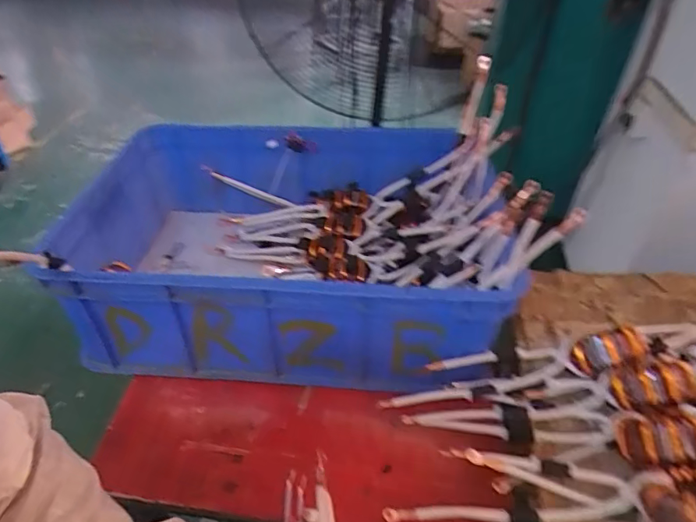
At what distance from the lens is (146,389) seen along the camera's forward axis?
2.152 feet

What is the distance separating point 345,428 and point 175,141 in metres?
0.622

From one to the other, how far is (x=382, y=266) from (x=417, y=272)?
0.068 metres

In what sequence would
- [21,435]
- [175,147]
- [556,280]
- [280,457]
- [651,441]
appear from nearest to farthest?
[21,435], [651,441], [280,457], [556,280], [175,147]

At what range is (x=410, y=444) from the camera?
23.84 inches

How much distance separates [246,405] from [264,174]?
0.416 metres

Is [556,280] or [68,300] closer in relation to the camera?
[68,300]

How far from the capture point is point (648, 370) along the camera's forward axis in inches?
21.96

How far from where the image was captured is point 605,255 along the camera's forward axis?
141.9 centimetres

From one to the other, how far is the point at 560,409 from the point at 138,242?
0.692 m

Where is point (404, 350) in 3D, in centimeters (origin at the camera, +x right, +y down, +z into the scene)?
(7.2, 11.5, 63.0)

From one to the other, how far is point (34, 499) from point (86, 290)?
29.4 cm

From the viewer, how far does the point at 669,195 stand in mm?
1241

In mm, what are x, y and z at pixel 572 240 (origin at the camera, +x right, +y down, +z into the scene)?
(663, -62, 1483)

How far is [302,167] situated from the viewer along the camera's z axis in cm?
89.8

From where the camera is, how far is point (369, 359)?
65.4 cm

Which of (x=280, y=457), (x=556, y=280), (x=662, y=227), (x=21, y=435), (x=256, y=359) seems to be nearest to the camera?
(x=21, y=435)

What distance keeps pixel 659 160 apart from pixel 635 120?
12.3 centimetres

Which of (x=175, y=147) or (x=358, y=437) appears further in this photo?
(x=175, y=147)

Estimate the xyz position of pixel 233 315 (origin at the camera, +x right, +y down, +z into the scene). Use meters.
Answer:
(-0.144, 0.068, 0.591)

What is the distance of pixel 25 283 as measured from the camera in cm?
191.3

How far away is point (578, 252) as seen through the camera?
1471mm

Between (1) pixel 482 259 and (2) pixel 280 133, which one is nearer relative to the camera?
(1) pixel 482 259
